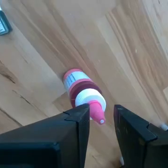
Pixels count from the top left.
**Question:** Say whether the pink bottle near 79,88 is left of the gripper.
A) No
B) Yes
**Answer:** B

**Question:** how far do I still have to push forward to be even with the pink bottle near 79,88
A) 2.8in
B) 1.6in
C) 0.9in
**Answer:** B

